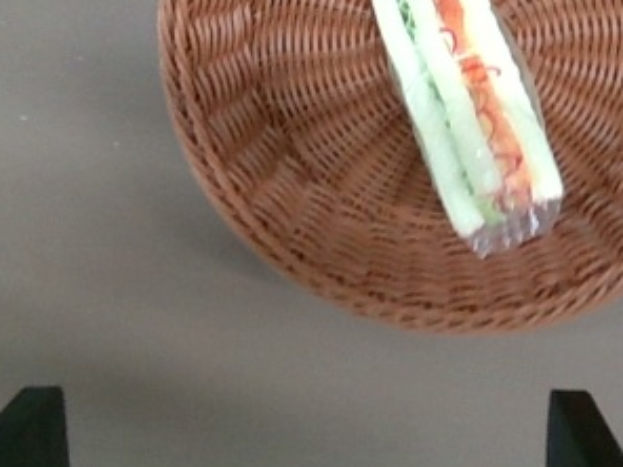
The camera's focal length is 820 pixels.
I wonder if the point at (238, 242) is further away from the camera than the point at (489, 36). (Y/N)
Y
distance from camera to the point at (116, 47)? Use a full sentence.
The depth of the point at (116, 47) is 443 mm.
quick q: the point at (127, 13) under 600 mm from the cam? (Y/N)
Y
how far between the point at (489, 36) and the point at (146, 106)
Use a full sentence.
From the point at (489, 36) to the point at (146, 106) it is 200 mm.
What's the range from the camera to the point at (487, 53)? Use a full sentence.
Relative to the camera, the point at (487, 53) sits at a depth of 342 mm.
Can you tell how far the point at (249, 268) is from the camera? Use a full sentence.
From where the picture was taken, the point at (249, 268) is about 481 mm away.
